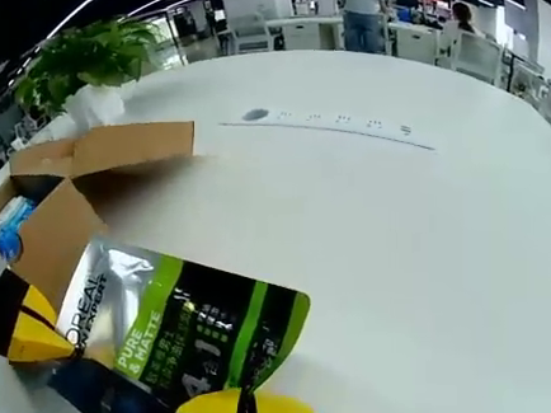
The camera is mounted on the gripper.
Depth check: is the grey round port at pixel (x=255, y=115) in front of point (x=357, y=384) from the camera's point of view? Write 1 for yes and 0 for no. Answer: 0
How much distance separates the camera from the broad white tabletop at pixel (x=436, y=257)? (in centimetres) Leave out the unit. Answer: 17.5
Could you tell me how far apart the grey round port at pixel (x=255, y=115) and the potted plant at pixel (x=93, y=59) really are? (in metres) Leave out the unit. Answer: 0.431
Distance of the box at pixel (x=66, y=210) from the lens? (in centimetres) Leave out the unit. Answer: 16.8
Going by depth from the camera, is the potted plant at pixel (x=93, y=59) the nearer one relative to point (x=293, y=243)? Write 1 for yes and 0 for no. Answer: 0
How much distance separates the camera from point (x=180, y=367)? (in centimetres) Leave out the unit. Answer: 11.4
